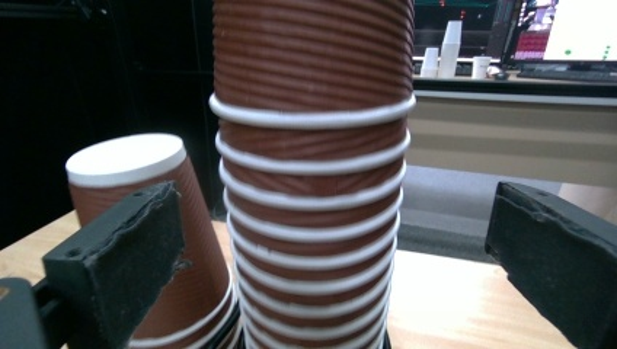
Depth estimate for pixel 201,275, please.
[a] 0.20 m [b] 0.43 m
[a] 0.20 m
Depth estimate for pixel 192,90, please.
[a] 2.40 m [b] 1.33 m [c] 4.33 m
[b] 1.33 m
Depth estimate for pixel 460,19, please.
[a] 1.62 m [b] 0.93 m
[a] 1.62 m
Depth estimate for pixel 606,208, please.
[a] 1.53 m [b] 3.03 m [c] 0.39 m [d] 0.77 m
[a] 1.53 m
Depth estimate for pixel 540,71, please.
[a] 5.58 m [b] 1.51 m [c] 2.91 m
[b] 1.51 m
